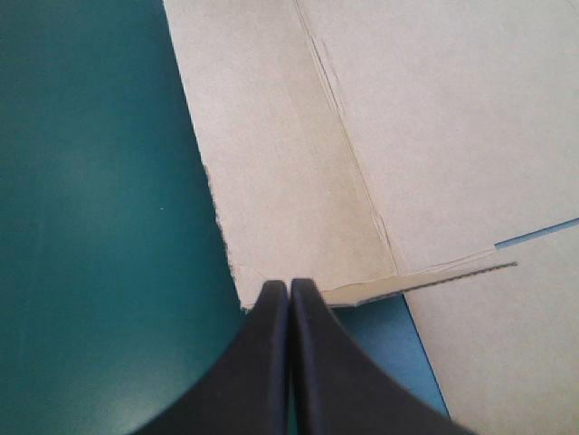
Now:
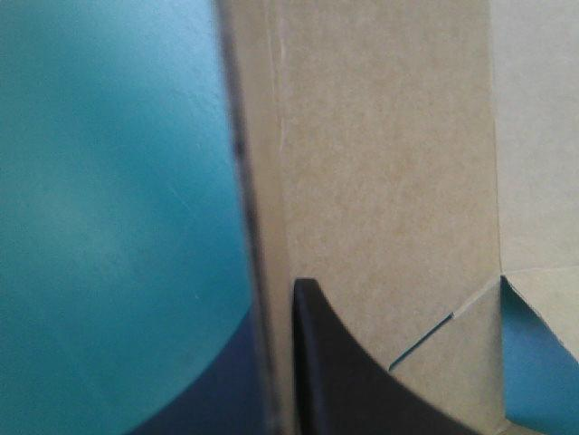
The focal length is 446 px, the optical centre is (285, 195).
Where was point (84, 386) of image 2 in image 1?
[45, 67]
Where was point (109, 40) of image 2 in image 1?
out of view
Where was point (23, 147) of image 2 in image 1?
out of view
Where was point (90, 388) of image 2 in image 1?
[50, 71]
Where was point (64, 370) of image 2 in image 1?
[34, 49]
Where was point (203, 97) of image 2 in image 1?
out of view
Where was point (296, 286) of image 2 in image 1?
on the gripper
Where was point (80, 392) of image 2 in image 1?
[37, 72]
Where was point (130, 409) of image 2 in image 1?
[79, 99]
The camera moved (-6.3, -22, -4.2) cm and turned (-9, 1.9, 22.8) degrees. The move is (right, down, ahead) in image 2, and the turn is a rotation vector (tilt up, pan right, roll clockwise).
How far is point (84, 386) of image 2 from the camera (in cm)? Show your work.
In image 1: (45, 67)
Lens distortion: small
Without the rotation = (45, 67) rotated by (9, -1.9, -22.8) degrees = (-32, 101)
Shift in y = 101 - 386 = -285 px
Pixels from centre = 101 - 195 = -94 px
Depth = (focal length · move down - pixels from centre · move ahead) / shift = (446 · (-22) - (-94) · (-4.2)) / (-285) = (-9812 - 394.8) / (-285) = -10206.8 / (-285) = 35.8 cm
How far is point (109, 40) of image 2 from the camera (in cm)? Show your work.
In image 1: out of view, so can't triangulate
Depth ≈ 39.7 cm
